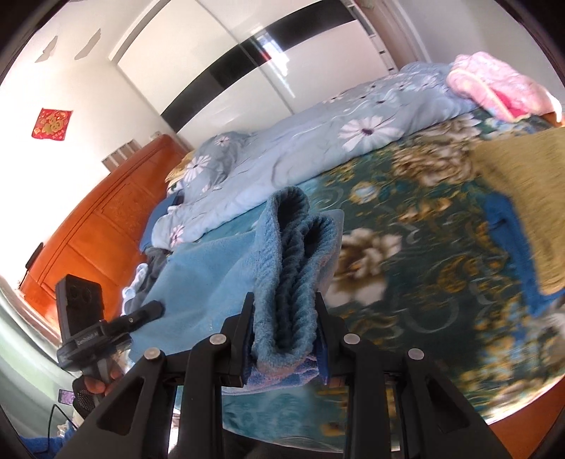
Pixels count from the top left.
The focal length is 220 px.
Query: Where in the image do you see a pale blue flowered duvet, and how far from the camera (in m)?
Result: (317, 141), 0.68 meters
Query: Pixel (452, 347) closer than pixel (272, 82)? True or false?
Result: true
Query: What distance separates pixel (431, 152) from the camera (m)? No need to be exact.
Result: about 0.40 meters
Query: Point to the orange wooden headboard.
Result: (99, 230)
